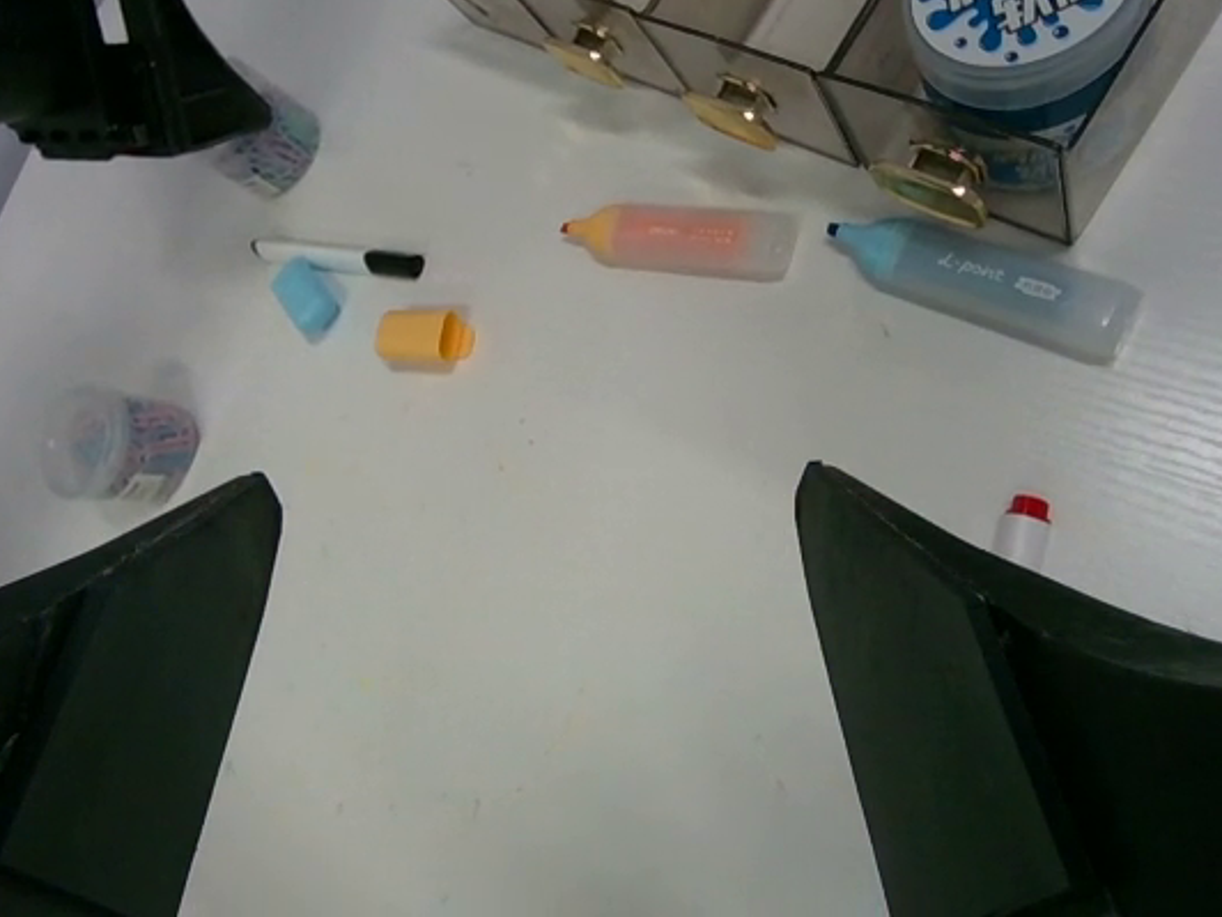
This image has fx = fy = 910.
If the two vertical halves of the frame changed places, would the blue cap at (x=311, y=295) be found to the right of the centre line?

Yes

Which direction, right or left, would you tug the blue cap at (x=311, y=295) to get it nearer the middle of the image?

Right

